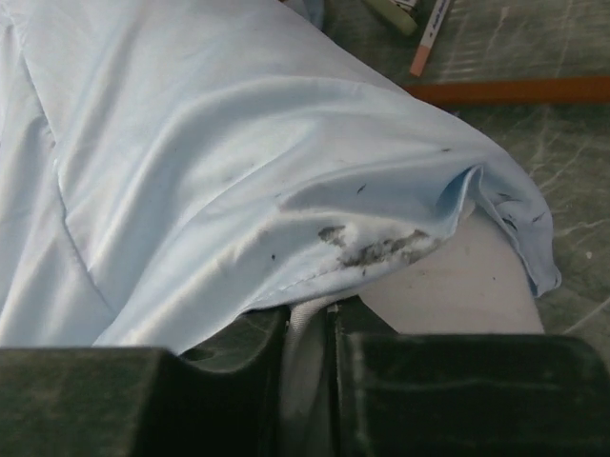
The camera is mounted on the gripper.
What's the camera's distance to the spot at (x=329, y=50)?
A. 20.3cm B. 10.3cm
A
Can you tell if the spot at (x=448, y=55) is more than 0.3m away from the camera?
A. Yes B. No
A
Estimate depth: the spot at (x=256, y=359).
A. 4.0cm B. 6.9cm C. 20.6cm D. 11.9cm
B
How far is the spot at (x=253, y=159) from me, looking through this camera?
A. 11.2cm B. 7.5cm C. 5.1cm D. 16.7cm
D
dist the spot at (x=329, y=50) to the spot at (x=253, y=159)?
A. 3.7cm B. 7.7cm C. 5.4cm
B
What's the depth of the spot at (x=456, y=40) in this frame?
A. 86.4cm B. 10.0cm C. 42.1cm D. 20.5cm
C
